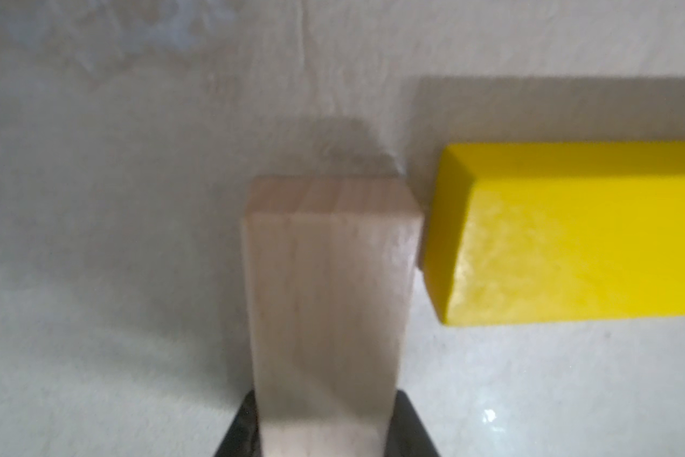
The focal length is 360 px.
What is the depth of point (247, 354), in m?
0.084
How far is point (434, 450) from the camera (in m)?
0.072
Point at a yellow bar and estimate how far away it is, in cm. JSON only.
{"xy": [668, 227], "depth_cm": 5.9}
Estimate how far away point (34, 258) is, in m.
0.069
